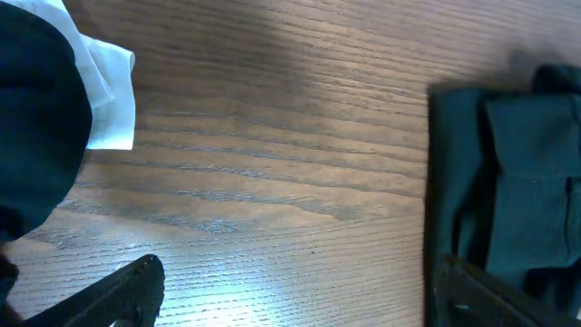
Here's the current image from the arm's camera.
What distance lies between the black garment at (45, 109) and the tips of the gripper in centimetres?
11
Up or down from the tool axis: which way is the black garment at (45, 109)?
up
